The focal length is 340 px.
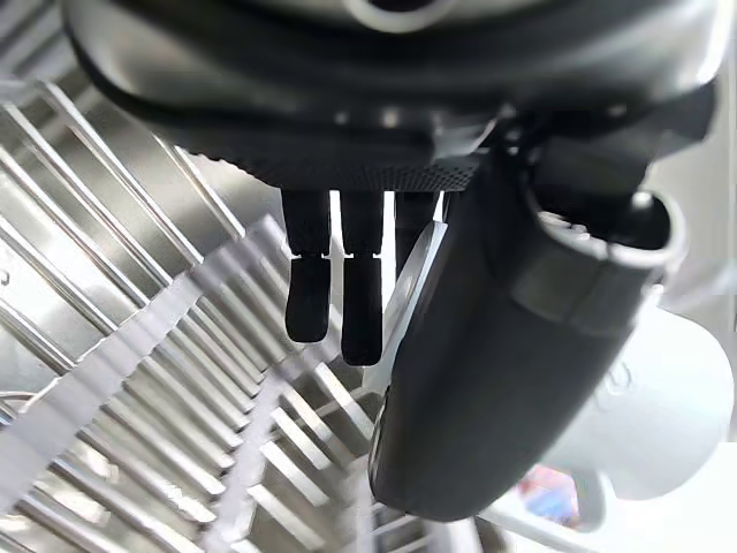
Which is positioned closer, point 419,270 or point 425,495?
point 425,495

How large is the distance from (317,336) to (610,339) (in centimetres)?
11.4

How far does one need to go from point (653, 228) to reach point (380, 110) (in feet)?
0.138

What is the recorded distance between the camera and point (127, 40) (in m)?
0.041

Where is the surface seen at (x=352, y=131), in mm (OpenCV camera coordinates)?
(-5, -23, 50)

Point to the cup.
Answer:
(669, 415)

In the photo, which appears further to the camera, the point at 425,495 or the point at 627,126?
the point at 425,495

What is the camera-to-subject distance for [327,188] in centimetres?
7.4

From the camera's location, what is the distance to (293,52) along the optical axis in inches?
1.58

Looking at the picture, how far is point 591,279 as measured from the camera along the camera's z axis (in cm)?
4.3

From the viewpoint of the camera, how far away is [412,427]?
0.215 feet

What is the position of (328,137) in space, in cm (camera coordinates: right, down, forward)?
(-0.8, -2.3, 5.1)

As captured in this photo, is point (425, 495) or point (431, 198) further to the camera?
point (431, 198)

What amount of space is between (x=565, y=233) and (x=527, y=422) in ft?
0.106

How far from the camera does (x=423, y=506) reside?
7.5cm

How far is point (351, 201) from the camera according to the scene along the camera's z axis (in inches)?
4.94

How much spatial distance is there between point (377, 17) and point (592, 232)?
40 mm

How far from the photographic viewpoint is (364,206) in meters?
0.128
